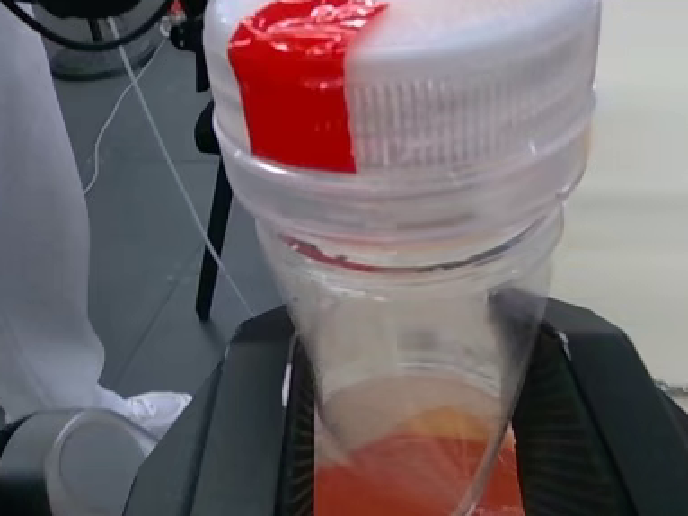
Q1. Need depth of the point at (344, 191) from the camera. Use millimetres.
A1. 60

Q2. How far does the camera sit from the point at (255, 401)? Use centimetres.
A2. 6.8

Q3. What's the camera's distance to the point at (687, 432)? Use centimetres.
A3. 6.4

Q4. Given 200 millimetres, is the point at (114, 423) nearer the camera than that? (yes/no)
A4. no

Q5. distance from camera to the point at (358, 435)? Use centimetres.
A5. 8.6

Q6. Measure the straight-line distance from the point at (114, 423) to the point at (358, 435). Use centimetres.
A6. 38.7

